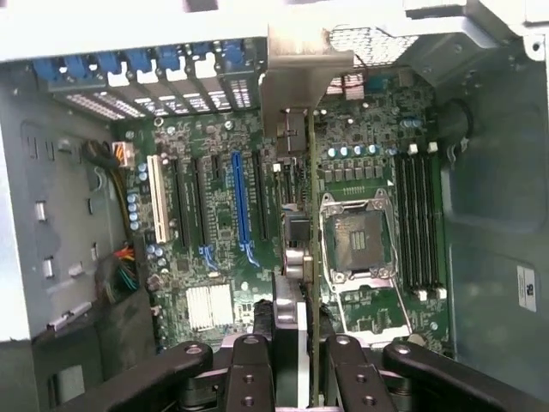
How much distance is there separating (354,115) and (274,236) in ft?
0.48

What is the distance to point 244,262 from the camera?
347mm

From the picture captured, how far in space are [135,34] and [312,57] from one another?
13.9 centimetres

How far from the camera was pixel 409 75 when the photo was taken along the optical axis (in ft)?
1.03

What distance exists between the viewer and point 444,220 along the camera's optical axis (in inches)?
13.65

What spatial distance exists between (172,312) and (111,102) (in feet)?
0.69

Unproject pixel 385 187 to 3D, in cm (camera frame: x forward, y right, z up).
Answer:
(34.6, 11.5, 2.3)

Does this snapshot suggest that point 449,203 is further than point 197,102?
Yes

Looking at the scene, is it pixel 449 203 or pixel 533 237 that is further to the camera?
pixel 449 203

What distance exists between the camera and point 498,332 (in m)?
0.27

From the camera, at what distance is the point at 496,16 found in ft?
0.64

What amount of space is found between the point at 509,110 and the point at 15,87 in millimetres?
330

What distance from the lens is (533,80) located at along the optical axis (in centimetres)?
20.7

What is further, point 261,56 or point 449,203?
point 449,203

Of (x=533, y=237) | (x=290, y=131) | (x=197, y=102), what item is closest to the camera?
(x=290, y=131)

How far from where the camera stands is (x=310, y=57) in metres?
0.10

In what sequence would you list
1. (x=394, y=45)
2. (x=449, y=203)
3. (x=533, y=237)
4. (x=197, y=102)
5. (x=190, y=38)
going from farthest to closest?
(x=449, y=203) → (x=197, y=102) → (x=394, y=45) → (x=533, y=237) → (x=190, y=38)

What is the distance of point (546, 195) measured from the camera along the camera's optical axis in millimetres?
206

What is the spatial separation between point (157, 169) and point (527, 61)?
11.90 inches

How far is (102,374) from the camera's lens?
0.23 metres

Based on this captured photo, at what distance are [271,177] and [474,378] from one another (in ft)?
0.90

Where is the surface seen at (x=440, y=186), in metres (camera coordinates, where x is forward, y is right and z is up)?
(0.348, 0.173, 0.024)

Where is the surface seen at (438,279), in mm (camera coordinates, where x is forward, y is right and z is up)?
(350, 172, -72)
